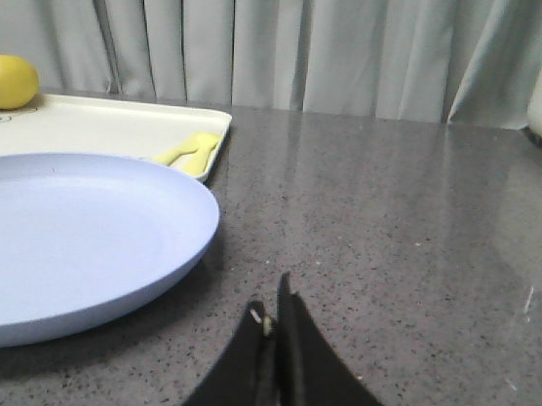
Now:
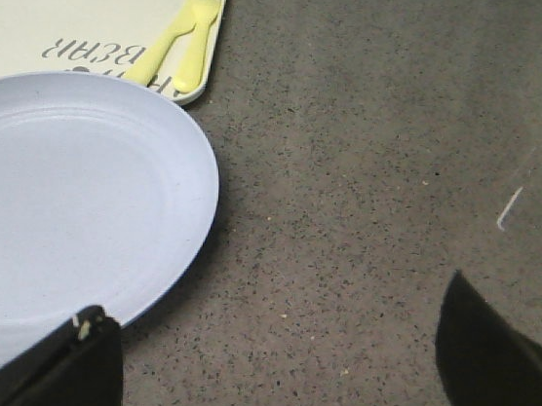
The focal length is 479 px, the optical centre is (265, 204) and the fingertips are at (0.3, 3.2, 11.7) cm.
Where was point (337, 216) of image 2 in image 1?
[336, 263]
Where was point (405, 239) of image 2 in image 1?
[406, 280]
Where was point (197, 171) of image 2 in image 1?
[198, 216]
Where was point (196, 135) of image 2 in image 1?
[202, 193]
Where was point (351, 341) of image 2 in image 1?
[361, 354]
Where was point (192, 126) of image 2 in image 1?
[200, 187]
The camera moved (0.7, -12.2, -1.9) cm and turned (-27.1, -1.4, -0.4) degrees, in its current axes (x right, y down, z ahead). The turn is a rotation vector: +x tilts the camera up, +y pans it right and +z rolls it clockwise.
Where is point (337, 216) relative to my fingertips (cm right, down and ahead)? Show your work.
Same point in image 1: (336, 263)
Lens distortion: small
Without the rotation = (336, 263) rotated by (27.1, 1.4, 0.4) degrees = (353, 29)
Parallax in y = 29 - 216 = -187 px
Pixels from centre = 29 - 204 = -175 px
Depth = (focal length * move down - pixels from centre * move ahead) / parallax = (479 * (-12.2) - (-175) * (-1.9)) / (-187) = (-5843.8 - 332.5) / (-187) = -6176.3 / (-187) = 33.0 cm
Right of the camera = (x - centre x) * depth / focal length = (337 - 265) * 33.0 / 479 = 5.0 cm
Down from the camera = (y - centre y) * depth / focal length = (216 - 204) * 33.0 / 479 = 0.8 cm
Offset = (right, down, depth) - fingertips = (5.0, 0.8, 33.0) - (0.3, 3.2, 11.7) = (4.7, -2.4, 21.3) cm
Is that point where the fingertips would close? no
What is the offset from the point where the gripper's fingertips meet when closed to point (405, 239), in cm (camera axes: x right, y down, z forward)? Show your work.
Same point in image 1: (406, 280)
Lens distortion: small
Without the rotation = (406, 280) rotated by (27.1, 1.4, 0.4) degrees = (425, 48)
Parallax in y = 48 - 239 = -191 px
Pixels from centre = 48 - 204 = -156 px
Depth = (focal length * move down - pixels from centre * move ahead) / parallax = (479 * (-12.2) - (-156) * (-1.9)) / (-191) = (-5843.8 - 296.4) / (-191) = -6140.2 / (-191) = 32.1 cm
Right of the camera = (x - centre x) * depth / focal length = (405 - 265) * 32.1 / 479 = 9.4 cm
Down from the camera = (y - centre y) * depth / focal length = (239 - 204) * 32.1 / 479 = 2.3 cm
Offset = (right, down, depth) - fingertips = (9.4, 2.3, 32.1) - (0.3, 3.2, 11.7) = (9.1, -0.9, 20.4) cm
Is that point where the fingertips would close? no
